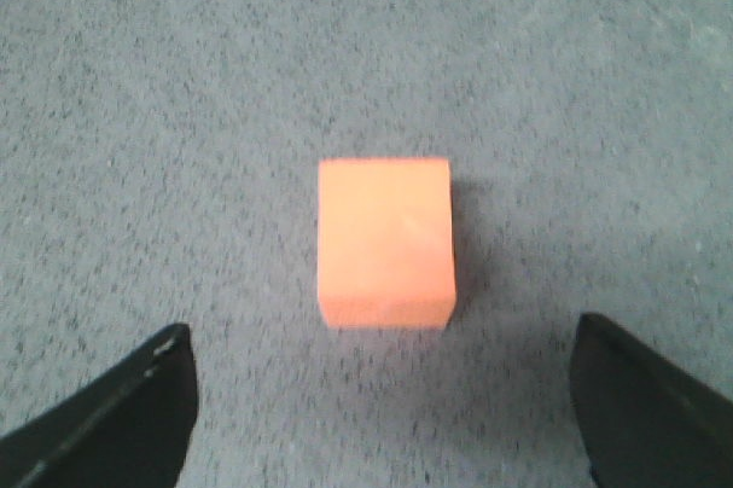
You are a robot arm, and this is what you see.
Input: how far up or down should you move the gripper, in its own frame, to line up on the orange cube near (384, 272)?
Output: down 4 cm
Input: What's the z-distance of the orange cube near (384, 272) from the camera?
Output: approx. 25 cm
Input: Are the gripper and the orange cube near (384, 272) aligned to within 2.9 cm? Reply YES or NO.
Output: NO
